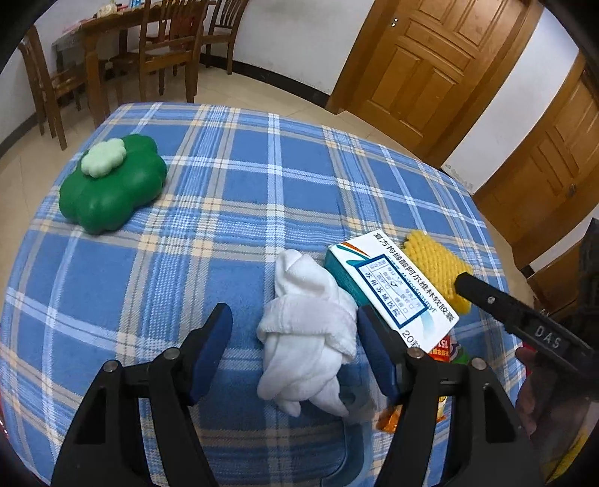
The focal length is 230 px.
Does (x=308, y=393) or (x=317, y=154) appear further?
(x=317, y=154)

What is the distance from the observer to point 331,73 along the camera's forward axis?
1349mm

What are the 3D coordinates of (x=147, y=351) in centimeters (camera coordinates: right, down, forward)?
(-8.2, 5.7, 9.7)

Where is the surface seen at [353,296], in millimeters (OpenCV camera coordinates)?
(33, 28, 129)

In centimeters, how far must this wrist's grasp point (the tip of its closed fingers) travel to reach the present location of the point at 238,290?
3.5

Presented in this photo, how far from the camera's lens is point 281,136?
0.741ft

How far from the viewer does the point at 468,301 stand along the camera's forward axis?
0.481ft

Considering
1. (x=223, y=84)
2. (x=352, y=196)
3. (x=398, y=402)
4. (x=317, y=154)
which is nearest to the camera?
(x=398, y=402)

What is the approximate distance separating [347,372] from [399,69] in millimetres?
1929

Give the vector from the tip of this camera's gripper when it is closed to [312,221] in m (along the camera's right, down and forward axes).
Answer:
(0.012, -0.055, 0.044)

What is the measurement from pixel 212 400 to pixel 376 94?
6.559 ft

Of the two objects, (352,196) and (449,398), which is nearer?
(449,398)

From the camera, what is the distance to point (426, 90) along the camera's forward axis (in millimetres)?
1213

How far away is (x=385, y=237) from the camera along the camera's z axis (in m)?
0.16

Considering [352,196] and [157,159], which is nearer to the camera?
[157,159]

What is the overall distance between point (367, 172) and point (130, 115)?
29.4 centimetres

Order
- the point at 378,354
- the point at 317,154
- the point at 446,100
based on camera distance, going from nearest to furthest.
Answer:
1. the point at 378,354
2. the point at 317,154
3. the point at 446,100

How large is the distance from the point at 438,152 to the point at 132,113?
1.78m

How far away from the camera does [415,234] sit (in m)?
0.18

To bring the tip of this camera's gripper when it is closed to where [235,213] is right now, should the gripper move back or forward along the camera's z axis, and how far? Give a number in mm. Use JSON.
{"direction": "forward", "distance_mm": 29}

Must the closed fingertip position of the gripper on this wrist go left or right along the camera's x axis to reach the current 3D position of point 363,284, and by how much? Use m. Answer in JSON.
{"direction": "right", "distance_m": 0.038}

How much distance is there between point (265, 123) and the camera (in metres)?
0.23

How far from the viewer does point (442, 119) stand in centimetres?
129.4

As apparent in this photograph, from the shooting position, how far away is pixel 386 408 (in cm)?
11.4

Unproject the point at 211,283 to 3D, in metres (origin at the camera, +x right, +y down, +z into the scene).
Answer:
(-0.050, 0.021, 0.129)

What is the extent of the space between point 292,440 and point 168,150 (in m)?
0.24

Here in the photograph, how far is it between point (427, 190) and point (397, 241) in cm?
12.9
